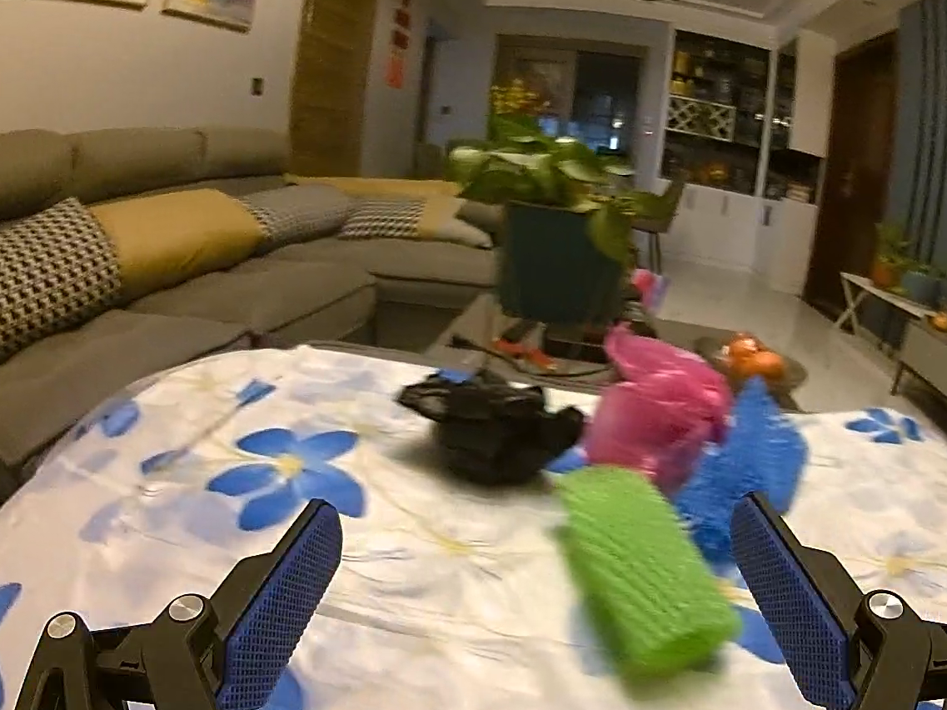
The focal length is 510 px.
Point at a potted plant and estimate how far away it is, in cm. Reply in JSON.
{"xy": [560, 237], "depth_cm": 60.8}
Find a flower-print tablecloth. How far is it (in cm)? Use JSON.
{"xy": [460, 670], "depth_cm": 18.0}
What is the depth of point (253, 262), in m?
1.549
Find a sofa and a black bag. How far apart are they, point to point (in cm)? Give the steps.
Sofa: pixel (127, 270), depth ≈ 100.4 cm
Black bag: pixel (493, 432), depth ≈ 29.3 cm
Gap across the image ≈ 110.0 cm
Depth gap = 100.4 − 29.3 = 71.1 cm
Straight-line distance = √(gap across the image² + depth gap²) = √(110.0² + 71.1²) = 131.0 cm
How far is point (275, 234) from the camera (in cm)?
167.3
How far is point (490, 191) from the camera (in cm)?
57.6
